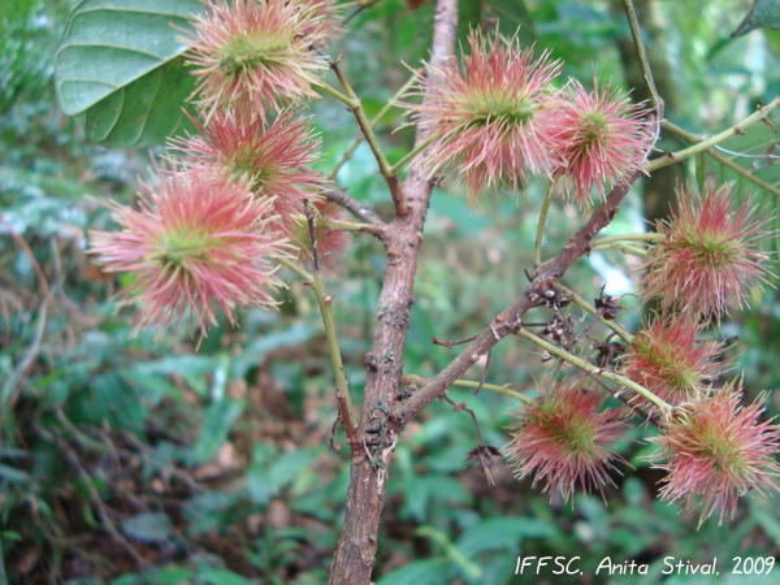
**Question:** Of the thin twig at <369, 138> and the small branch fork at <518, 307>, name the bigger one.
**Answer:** The small branch fork is bigger in reality.

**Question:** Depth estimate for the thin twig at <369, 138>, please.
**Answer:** Roughly 196 mm from the viewpoint.

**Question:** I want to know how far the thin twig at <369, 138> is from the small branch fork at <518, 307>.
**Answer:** ~50 mm

